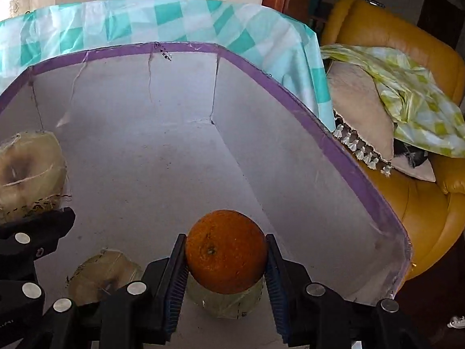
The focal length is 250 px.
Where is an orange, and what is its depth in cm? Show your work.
Location: (226, 251)
Edge pixels: (185, 252), (267, 252)
Span in the image = 267 − 185 = 82 px
Actual span ≈ 3.4 cm
Depth = focal length × actual span / span in the image = 250 × 3.4 / 82 = 10.4 cm
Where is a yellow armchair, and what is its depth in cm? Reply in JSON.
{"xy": [433, 212], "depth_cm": 61.6}
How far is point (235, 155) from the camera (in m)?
0.30
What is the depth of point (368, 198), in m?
0.13
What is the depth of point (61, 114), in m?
0.26
